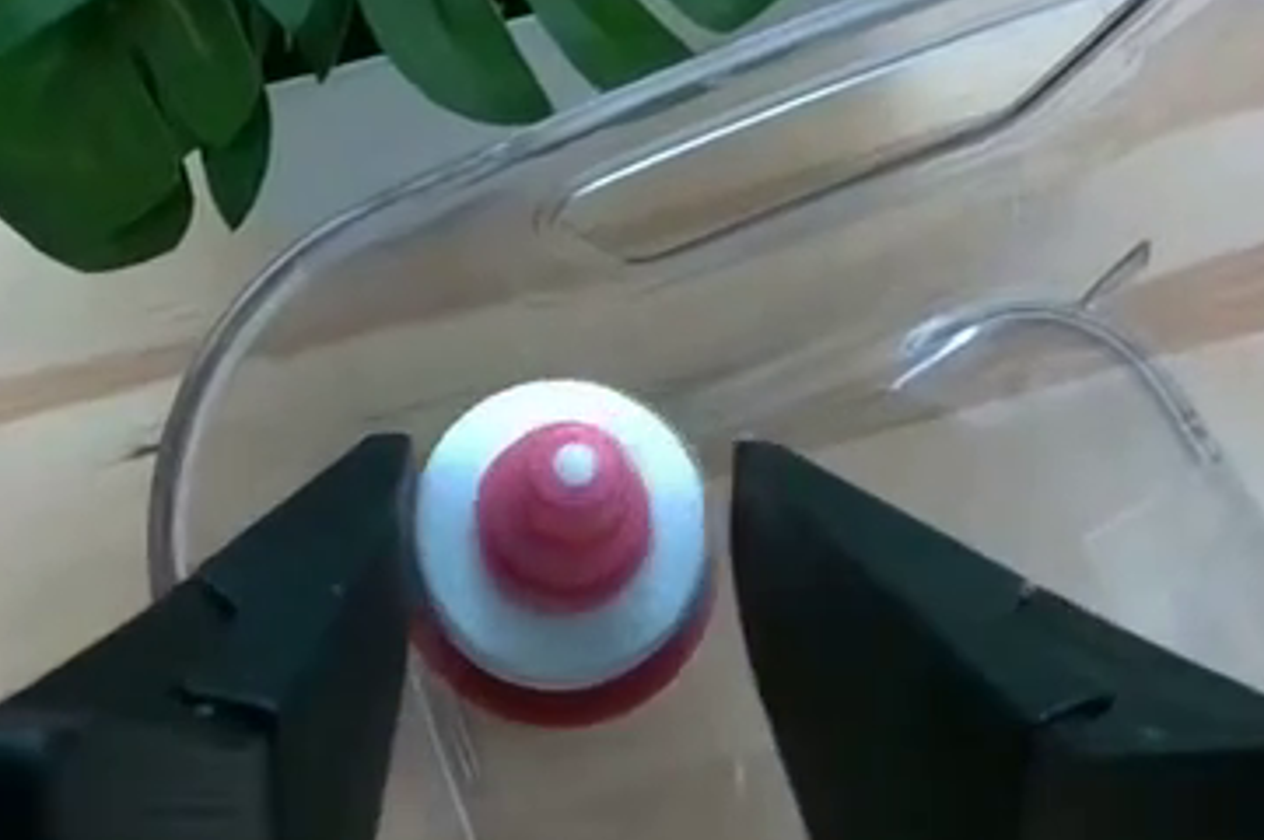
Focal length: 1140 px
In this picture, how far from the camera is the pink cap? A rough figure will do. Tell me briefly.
Around 10 cm.
